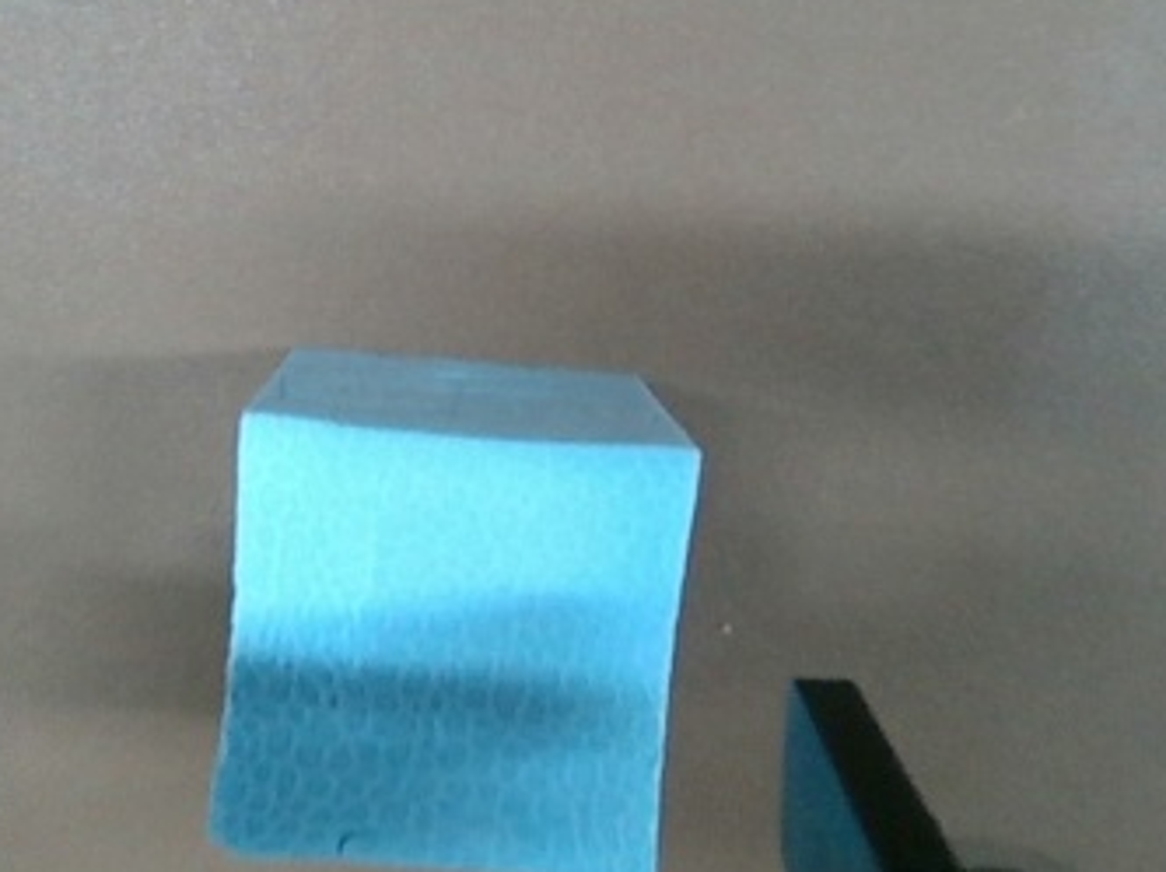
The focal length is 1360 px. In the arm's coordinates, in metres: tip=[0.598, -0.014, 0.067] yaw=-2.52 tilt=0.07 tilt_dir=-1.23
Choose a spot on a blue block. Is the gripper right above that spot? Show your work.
Blue block: at (456, 618)
Going straight down, the gripper lands at: (387, 759)
Offset right in the picture ~ 0.009 m
Offset up in the picture ~ 0.018 m
Picture right, in the arm's axes = (cos(yaw), sin(yaw)) = (cos(-2.52), sin(-2.52)) = (-0.813, -0.582)
Picture up, in the arm's axes = (-sin(yaw), cos(yaw)) = (0.582, -0.813)
Move = offset right * picture right + offset up * picture up = 0.009 * (-0.813, -0.582) + 0.018 * (0.582, -0.813) = (0.003, -0.020) m
Goal = tip + move = (0.598, -0.014) + (0.003, -0.020) = (0.601, -0.034) m
Length of the move = sqrt(0.003**2 + (-0.020)**2) = 0.02022 m
Lined up (within 0.02 m)? 0.02022 >= 0.02, so no
